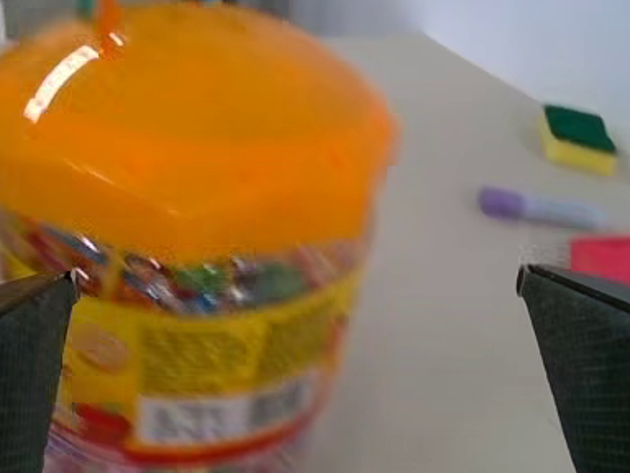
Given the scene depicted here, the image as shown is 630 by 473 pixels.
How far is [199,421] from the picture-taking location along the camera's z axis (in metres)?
0.208

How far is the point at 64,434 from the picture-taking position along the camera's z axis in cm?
21.6

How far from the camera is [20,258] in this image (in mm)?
181

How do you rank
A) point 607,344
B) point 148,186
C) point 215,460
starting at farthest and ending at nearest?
point 215,460 > point 148,186 > point 607,344

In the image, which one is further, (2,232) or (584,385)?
(2,232)

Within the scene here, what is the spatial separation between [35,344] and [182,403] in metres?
0.123

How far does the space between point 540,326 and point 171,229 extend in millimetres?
94

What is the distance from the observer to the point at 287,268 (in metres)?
0.180

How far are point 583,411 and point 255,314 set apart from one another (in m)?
0.110

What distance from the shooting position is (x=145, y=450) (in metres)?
0.215

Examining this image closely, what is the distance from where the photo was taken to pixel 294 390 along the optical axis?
215 millimetres

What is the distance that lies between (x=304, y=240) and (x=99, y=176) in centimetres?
5.7

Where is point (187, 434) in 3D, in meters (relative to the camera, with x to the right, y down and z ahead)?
(-0.043, 0.066, 0.212)

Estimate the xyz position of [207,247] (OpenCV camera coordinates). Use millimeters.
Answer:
(-28, 3, 166)

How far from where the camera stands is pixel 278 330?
192mm

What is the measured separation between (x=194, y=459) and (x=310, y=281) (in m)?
0.084

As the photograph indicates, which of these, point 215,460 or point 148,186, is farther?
point 215,460

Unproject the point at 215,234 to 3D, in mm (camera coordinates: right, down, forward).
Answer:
(-26, -1, 165)

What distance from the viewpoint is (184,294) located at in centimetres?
17.4

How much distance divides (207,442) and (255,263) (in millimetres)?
78

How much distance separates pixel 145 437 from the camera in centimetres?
21.1

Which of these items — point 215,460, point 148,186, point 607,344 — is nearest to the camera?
point 607,344

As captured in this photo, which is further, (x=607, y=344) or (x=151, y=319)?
(x=151, y=319)
